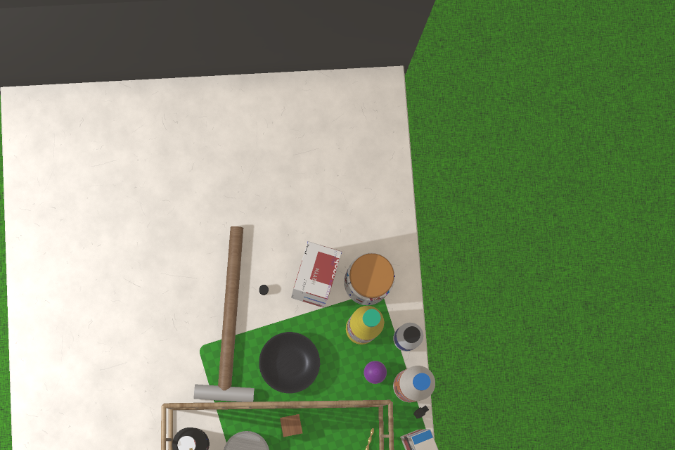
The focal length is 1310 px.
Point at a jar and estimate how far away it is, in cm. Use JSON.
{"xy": [369, 278], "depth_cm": 238.1}
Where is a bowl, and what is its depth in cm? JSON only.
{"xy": [289, 362], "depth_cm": 245.9}
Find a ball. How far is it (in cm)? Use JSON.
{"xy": [375, 372], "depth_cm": 242.7}
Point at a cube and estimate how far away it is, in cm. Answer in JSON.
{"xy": [291, 425], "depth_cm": 240.9}
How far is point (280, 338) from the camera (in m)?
2.449
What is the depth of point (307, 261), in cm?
233.3
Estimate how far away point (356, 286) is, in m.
2.377
